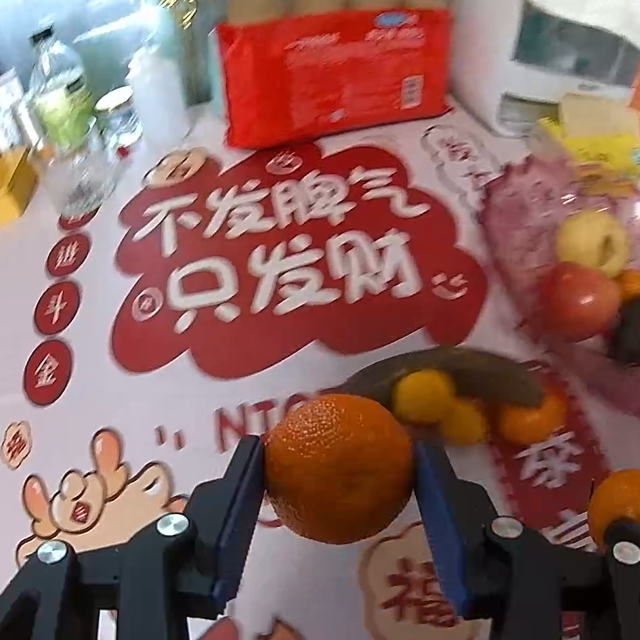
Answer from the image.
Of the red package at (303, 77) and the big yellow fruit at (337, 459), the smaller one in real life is the big yellow fruit.
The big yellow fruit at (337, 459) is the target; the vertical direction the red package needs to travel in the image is down.
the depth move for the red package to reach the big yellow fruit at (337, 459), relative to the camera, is closer
